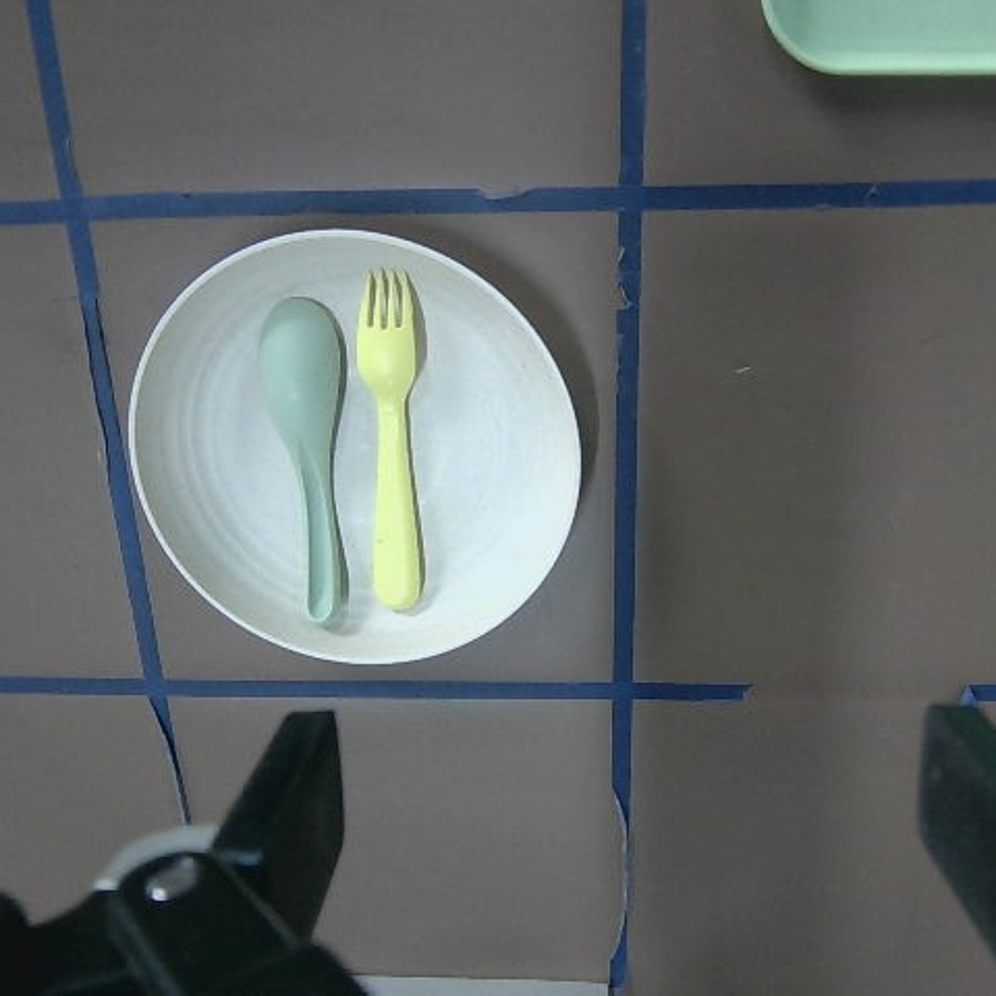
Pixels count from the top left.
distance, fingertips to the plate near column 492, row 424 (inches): 11.5
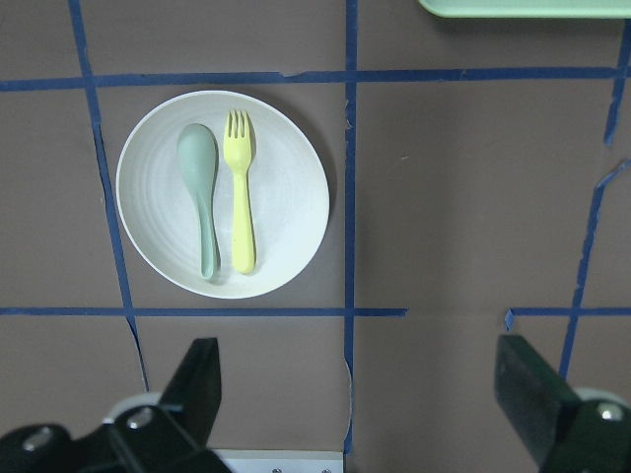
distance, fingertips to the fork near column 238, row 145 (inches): 11.8
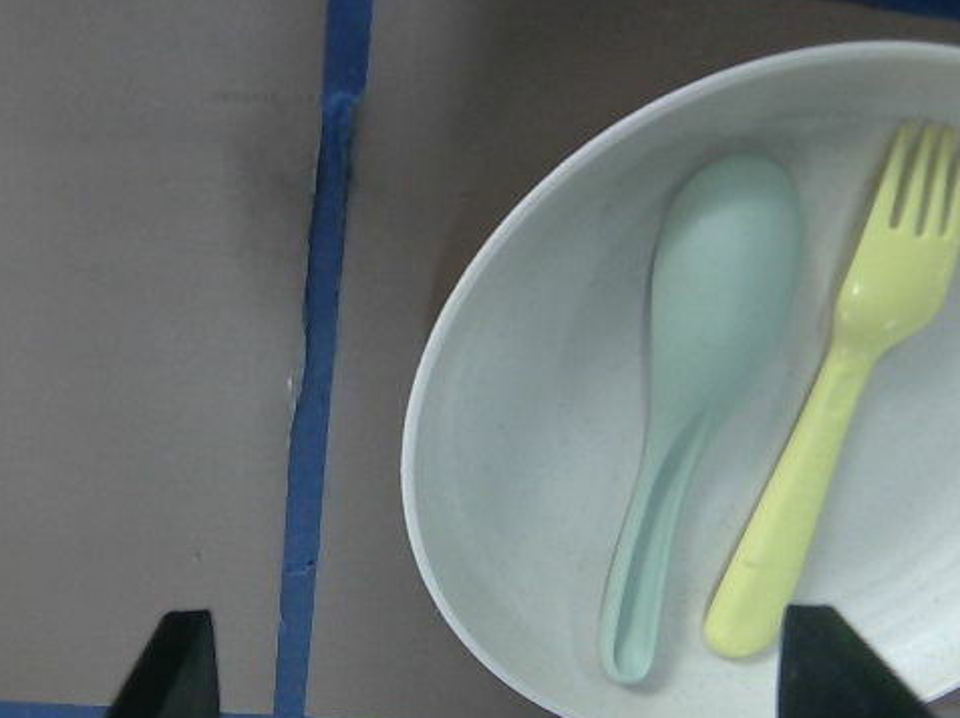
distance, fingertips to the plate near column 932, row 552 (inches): 7.1
